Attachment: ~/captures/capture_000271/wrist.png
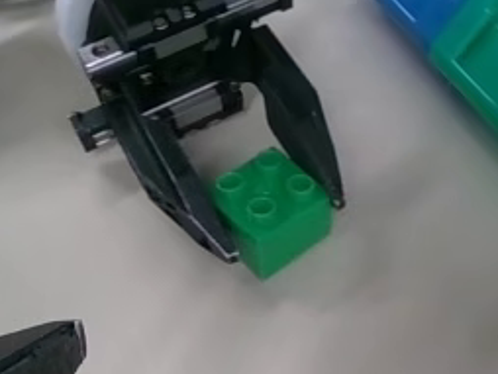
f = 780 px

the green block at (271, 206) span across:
3 centimetres.
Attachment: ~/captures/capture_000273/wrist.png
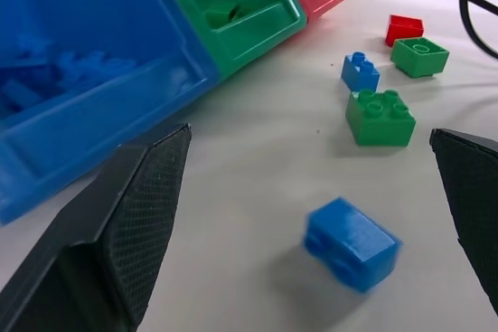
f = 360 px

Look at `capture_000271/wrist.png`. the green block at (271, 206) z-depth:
25 centimetres.
